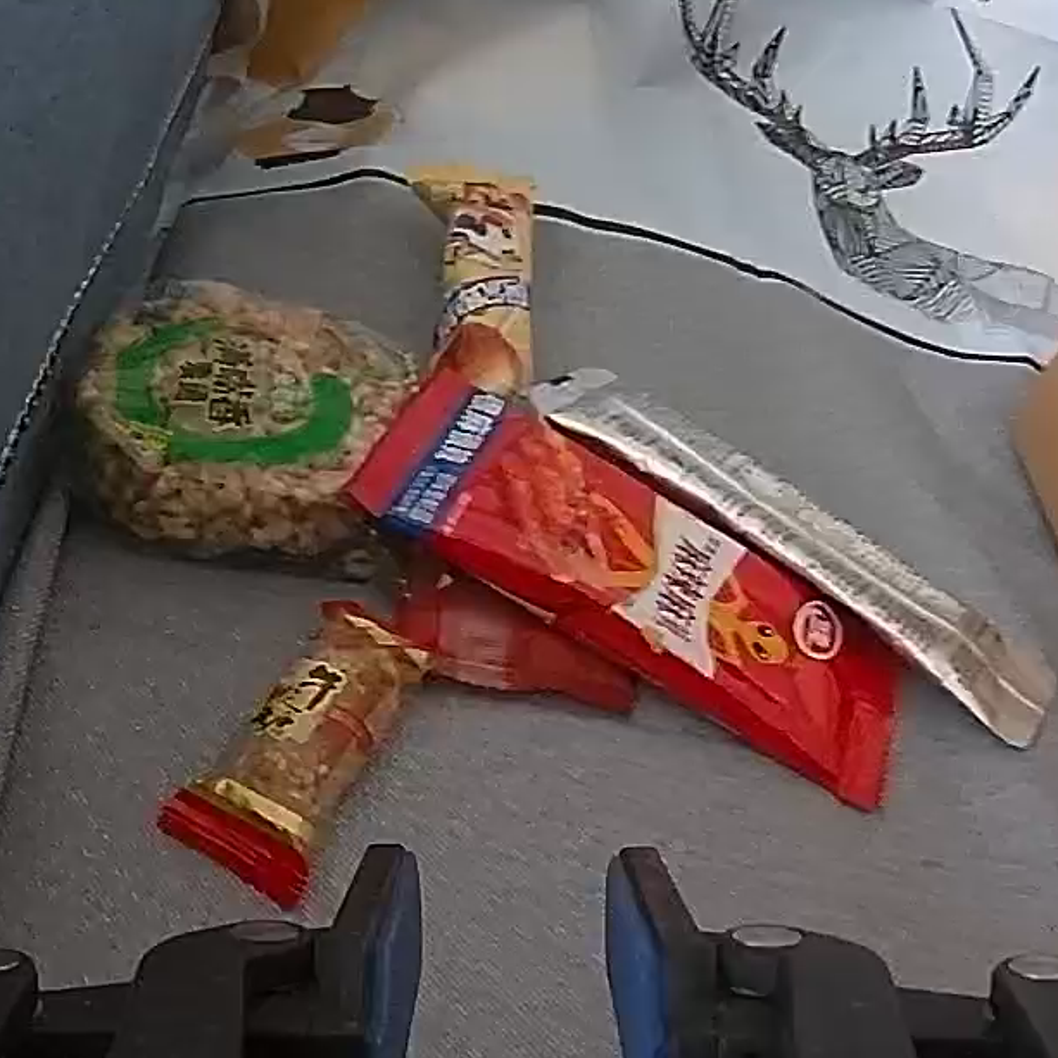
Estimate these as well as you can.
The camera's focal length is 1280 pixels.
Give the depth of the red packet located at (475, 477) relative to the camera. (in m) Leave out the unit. 0.305
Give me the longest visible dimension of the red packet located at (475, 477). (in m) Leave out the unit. 0.145
